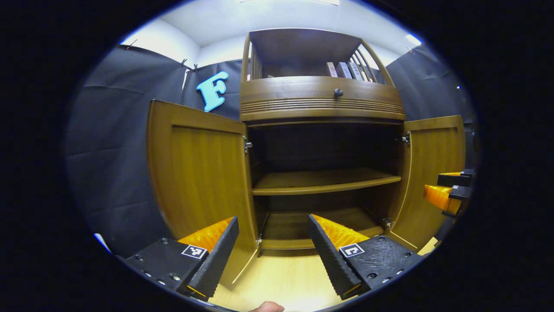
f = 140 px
[INFO] more distant: the spot at 280,124 or the spot at 384,165: the spot at 384,165
[INFO] distance from the spot at 198,86 to the spot at 313,199: 1.187 metres
[INFO] depth separation the spot at 216,197 to the spot at 198,86: 0.573 metres
[INFO] depth reading for the spot at 206,138: 0.209 metres
